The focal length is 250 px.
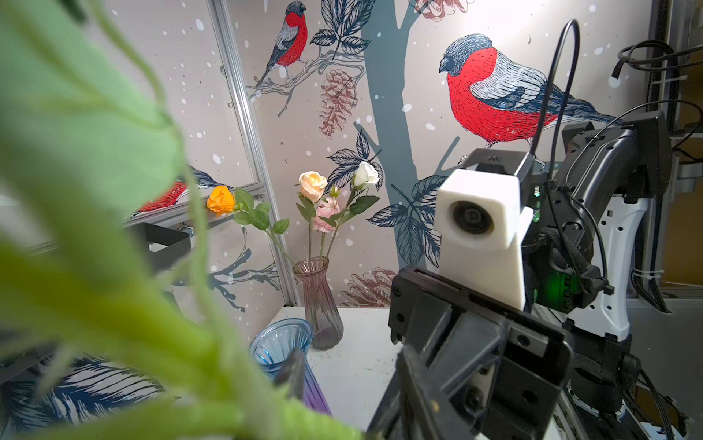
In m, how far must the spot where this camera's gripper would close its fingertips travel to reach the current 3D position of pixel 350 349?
0.62

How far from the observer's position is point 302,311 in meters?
0.85

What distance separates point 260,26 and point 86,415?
35.11 inches

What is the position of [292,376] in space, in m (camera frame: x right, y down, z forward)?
(-0.018, 0.046, 0.075)

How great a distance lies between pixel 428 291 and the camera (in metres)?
0.16

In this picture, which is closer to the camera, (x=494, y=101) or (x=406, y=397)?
(x=406, y=397)

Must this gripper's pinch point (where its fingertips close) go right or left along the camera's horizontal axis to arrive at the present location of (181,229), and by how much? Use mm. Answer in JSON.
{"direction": "left", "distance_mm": 407}

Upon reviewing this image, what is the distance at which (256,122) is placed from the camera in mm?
808

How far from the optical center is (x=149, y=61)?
56.2cm

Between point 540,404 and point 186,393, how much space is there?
0.17 m

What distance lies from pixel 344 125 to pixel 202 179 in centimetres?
41.1

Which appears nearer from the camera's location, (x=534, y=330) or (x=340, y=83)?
(x=534, y=330)

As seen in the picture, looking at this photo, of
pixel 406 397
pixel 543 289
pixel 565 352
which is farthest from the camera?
pixel 543 289

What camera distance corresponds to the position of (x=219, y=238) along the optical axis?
0.70 m

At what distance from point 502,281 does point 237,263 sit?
2.451ft

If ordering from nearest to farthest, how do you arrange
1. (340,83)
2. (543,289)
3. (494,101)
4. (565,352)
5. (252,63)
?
(565,352), (543,289), (494,101), (340,83), (252,63)

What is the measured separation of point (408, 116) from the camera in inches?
25.81

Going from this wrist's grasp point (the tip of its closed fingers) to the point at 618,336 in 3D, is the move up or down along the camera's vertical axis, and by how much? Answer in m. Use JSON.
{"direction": "down", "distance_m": 0.113}

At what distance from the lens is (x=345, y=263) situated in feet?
2.78

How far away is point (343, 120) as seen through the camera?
27.89 inches

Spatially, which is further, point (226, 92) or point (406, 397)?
point (226, 92)

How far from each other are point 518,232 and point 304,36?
75.0 cm

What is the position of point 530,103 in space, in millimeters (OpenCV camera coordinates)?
(426, -245, 582)

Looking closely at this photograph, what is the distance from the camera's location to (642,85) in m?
0.53

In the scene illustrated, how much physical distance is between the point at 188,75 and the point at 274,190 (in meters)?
0.37

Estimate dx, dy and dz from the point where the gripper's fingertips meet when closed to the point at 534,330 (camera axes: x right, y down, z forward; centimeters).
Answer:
(10.2, 0.9, 4.1)

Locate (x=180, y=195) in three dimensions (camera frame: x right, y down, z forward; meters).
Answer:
(-0.412, -0.042, 0.600)
